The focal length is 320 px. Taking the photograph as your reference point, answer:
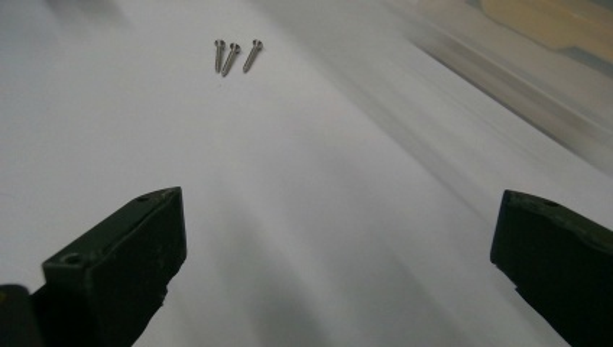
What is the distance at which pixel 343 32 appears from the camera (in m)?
0.207

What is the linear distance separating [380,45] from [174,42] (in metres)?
0.135

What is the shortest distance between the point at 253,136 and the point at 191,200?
44mm

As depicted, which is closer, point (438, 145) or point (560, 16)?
point (438, 145)

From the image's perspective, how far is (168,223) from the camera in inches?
3.08

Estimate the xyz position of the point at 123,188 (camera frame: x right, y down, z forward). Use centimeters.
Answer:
(-8.6, 0.7, 14.8)

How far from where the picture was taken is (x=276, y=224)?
137 millimetres

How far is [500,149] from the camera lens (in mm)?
157

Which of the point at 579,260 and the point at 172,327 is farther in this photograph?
the point at 172,327

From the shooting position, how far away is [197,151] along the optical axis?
0.159 meters

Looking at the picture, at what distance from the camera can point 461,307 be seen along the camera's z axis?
0.119m

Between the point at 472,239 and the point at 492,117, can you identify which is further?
the point at 492,117

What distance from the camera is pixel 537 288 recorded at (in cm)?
7.5

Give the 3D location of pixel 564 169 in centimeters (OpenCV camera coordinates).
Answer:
(12.5, -0.2, 15.1)

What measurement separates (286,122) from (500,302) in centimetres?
12.4

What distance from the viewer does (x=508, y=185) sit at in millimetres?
146

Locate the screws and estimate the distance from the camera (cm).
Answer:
(230, 58), 19.2 cm

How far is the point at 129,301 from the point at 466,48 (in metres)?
0.219
